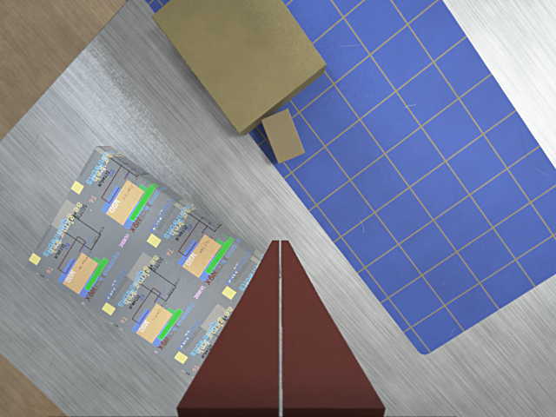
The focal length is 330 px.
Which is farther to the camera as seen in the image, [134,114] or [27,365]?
[27,365]

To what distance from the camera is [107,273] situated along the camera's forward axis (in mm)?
359

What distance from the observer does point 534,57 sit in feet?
1.06

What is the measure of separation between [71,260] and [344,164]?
0.32m

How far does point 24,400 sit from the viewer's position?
1.32 metres

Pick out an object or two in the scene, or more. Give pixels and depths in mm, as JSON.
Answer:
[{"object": "book", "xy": [145, 259], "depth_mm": 354}, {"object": "block", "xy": [282, 135], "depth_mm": 317}, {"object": "box", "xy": [242, 54], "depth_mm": 300}]

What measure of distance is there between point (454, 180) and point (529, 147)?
0.08 meters

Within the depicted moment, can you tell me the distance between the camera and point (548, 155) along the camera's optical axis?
338mm

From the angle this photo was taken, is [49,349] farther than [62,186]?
Yes

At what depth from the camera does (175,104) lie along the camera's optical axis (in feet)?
1.15

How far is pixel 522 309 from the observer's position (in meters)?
0.37

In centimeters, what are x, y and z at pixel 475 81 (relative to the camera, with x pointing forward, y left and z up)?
(32.9, -19.9, 12.8)

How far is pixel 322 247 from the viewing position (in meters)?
0.37

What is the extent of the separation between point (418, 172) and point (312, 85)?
145 mm

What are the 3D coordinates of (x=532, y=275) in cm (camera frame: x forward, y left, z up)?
(35.9, -28.0, -7.4)

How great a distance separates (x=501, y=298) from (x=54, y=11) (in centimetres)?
140.5

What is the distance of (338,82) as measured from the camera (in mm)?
337

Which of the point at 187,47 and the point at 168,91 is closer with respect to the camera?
the point at 187,47
